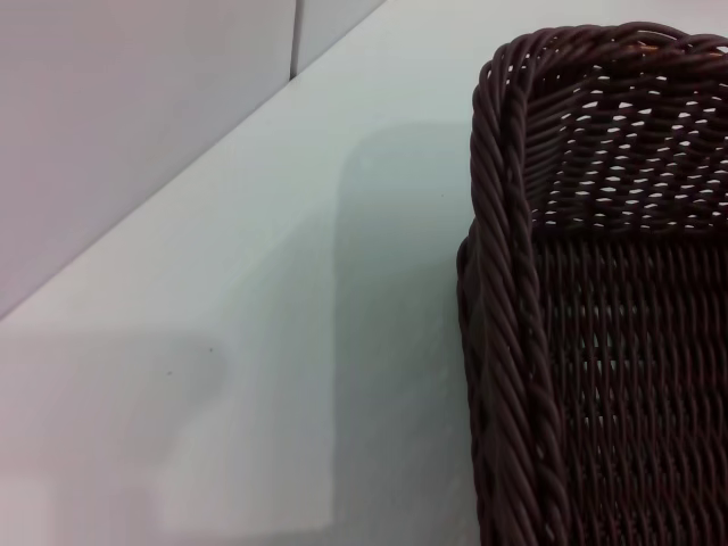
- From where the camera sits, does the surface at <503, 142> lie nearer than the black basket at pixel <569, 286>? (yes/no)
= Yes.
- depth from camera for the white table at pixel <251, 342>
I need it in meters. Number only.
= 0.277
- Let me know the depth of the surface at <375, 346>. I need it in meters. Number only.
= 0.284
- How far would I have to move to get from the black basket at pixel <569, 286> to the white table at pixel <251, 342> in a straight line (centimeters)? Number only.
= 13.8
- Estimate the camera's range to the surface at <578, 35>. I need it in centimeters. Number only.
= 23.1
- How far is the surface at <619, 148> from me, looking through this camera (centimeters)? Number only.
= 27.1
